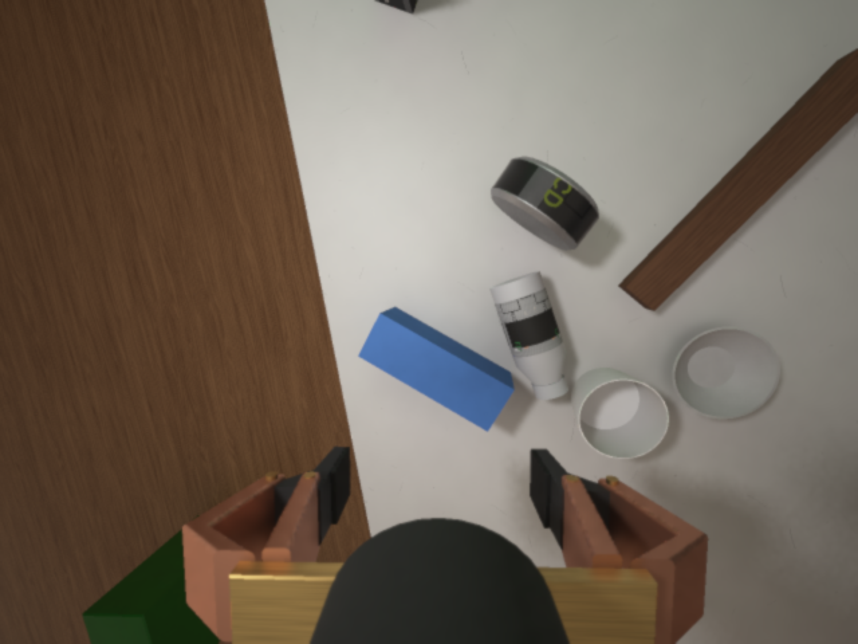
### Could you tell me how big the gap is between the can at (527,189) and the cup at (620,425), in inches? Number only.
4

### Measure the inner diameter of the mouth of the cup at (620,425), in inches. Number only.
3

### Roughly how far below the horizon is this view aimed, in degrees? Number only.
77

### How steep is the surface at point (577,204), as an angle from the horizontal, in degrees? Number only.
27

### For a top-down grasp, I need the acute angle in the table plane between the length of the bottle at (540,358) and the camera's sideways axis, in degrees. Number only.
70

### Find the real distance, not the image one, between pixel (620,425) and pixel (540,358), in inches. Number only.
5

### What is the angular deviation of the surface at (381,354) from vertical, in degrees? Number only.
90

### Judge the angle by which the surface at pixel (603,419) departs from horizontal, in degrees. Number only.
0

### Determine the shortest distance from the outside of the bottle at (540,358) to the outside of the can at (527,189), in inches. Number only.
1

